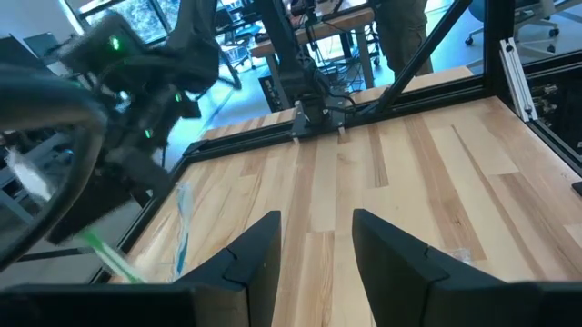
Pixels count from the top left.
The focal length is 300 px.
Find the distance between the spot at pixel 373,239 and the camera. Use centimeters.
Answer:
8.5
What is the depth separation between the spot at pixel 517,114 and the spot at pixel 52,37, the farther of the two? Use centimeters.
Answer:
315.2
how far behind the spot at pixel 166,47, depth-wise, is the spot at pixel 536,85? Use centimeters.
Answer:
21.1
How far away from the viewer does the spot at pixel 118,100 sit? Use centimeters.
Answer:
31.2
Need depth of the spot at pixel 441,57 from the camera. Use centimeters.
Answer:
277.8
